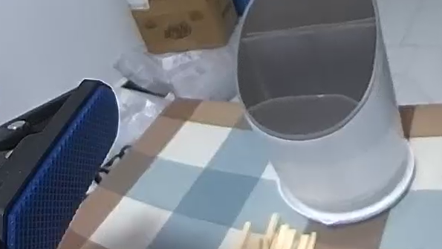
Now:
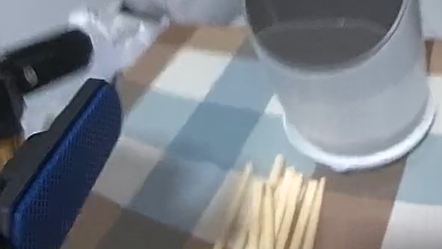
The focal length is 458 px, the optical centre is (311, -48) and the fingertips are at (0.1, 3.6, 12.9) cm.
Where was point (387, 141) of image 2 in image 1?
[370, 198]
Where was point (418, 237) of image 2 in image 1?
out of view
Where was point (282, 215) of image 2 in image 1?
out of view
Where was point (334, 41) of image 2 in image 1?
[316, 112]
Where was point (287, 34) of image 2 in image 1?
[274, 108]
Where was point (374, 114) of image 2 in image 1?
[356, 175]
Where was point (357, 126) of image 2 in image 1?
[343, 186]
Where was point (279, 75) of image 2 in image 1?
[271, 143]
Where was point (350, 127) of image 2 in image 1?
[336, 187]
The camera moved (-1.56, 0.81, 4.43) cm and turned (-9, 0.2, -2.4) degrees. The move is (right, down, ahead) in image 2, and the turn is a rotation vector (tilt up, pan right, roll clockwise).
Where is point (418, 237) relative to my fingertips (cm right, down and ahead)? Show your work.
In image 1: out of view, so can't triangulate
Depth ≈ 23.7 cm
Right of the camera ≈ 6.6 cm
Down from the camera ≈ 17.5 cm
Offset = (right, down, depth) − fingertips = (6.6, 17.5, 23.7) − (0.1, 3.6, 12.9) = (6.5, 13.9, 10.8) cm
Between the fingers? no
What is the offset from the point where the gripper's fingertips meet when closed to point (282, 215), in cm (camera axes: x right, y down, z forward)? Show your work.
In image 1: out of view, so can't triangulate
Depth ≈ 27.1 cm
Right of the camera ≈ -2.0 cm
Down from the camera ≈ 17.7 cm
Offset = (right, down, depth) − fingertips = (-2.0, 17.7, 27.1) − (0.1, 3.6, 12.9) = (-2.1, 14.1, 14.2) cm
Between the fingers? no
